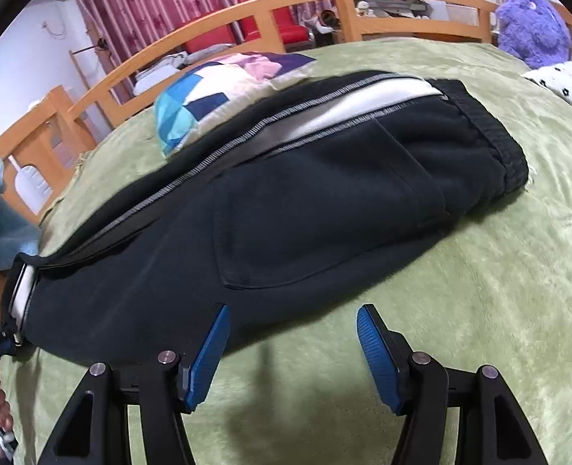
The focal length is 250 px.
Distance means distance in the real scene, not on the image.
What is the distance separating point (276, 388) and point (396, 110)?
235 mm

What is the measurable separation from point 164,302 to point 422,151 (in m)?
0.23

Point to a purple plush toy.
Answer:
(532, 29)

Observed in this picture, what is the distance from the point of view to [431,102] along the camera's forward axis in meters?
0.18

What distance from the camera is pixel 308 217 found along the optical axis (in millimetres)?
161

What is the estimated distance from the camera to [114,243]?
0.22 metres

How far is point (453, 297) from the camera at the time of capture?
0.457ft

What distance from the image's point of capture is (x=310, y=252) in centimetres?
16.1

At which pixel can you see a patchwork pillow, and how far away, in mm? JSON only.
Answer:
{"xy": [207, 98], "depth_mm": 385}

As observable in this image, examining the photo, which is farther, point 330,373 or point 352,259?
point 352,259

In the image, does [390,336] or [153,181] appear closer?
[390,336]

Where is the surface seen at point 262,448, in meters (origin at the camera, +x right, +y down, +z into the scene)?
(-0.016, 0.133, 0.112)

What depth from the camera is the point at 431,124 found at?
173mm

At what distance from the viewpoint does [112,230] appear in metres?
0.22

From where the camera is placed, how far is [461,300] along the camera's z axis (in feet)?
0.45

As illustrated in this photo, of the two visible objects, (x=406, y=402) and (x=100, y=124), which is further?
(x=100, y=124)

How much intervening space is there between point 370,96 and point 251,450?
0.29 m

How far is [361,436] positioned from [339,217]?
138mm

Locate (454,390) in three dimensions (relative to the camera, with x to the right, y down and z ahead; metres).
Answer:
(0.056, 0.052, 0.057)

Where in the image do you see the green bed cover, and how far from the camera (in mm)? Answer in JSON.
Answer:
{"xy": [491, 293], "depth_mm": 129}
